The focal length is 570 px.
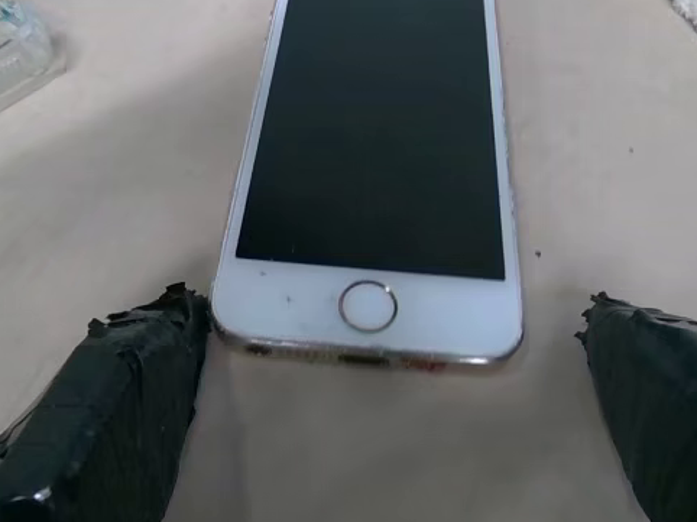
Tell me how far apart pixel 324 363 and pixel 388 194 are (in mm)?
35

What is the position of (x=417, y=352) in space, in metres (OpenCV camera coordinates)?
(0.012, 0.016, 0.097)

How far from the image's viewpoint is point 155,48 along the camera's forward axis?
0.145m

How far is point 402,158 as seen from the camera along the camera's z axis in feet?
0.385

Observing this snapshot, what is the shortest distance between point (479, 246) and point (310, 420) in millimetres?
44

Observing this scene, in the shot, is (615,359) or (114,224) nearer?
(615,359)

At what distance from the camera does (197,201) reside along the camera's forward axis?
0.120 m

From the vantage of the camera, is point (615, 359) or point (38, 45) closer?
point (615, 359)

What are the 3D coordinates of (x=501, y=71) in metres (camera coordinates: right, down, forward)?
(0.036, -0.044, 0.135)

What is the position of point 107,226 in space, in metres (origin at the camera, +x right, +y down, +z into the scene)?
(-0.050, -0.007, 0.117)

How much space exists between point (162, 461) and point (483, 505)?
1.96 inches

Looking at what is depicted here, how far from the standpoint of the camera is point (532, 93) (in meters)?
0.140

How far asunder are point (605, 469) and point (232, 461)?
0.061 m

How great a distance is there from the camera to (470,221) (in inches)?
4.34

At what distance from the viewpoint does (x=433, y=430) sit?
0.315 ft

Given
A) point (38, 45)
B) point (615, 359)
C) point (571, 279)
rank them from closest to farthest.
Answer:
point (615, 359)
point (571, 279)
point (38, 45)

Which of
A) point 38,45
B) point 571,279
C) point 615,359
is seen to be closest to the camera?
point 615,359

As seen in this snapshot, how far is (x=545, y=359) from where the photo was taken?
0.104m

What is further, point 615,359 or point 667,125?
point 667,125

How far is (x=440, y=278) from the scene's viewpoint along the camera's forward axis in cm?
10.3

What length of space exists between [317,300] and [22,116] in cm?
8.8

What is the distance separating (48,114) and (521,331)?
0.115 metres

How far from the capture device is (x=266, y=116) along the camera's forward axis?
0.122m
